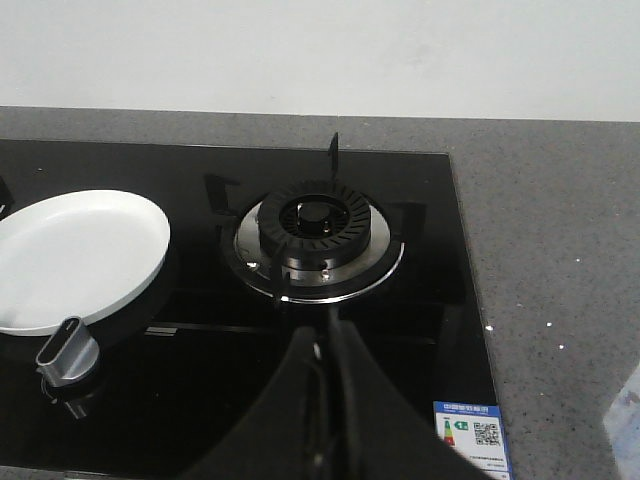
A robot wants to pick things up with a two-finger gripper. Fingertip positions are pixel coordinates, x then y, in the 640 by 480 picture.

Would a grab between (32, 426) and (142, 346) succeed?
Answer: No

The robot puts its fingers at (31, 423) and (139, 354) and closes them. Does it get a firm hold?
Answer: No

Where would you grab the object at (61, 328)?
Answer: [[18, 406], [127, 331]]

